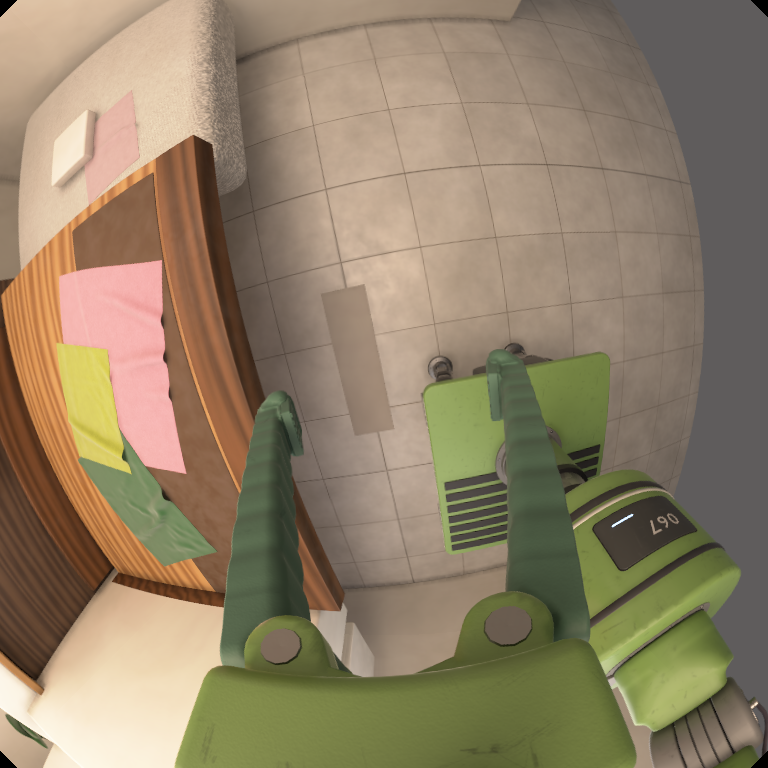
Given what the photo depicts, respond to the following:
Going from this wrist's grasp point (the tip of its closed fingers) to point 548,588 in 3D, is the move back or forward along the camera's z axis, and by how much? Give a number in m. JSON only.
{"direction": "back", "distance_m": 0.181}

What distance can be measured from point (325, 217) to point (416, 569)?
5.953 ft

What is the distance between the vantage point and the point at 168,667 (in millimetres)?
448

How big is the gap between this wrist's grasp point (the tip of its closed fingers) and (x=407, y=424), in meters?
1.11

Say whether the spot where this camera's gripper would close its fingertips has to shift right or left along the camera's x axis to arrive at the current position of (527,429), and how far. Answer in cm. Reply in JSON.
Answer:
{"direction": "right", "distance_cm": 5.3}

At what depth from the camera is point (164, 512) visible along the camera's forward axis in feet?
2.04

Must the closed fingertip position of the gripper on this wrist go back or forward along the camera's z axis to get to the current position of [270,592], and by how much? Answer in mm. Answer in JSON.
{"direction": "back", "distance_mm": 167}

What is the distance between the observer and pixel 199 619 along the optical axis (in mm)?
621

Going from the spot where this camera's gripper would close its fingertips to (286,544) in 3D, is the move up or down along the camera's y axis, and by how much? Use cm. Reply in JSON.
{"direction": "down", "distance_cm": 4.4}

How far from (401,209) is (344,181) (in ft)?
0.80

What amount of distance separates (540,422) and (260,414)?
17.0cm

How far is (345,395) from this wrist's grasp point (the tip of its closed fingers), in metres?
1.06

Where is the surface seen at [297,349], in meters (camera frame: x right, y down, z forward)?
(-0.343, -0.137, 1.235)

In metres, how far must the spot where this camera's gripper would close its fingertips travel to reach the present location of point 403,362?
1.02

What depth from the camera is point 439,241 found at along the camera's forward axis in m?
1.10

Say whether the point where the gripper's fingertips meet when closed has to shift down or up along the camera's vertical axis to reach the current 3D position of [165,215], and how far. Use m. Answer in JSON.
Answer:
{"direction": "up", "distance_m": 0.286}

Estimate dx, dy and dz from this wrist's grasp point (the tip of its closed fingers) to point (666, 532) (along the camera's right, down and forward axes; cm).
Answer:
(35.2, 17.9, 2.7)

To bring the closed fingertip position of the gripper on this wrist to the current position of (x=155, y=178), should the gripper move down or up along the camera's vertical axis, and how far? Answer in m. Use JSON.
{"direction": "up", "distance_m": 0.390}

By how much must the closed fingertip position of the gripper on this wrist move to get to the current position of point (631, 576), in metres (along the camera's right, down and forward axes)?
(0.282, 0.215, 0.010)

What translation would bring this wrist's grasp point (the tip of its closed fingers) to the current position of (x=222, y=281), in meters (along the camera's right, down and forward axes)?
(-0.259, -0.170, 0.209)
